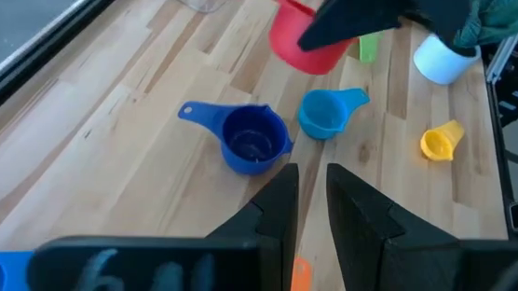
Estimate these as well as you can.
* **fingertip distance (the small blue cup at 7,262):** 0.329 meters
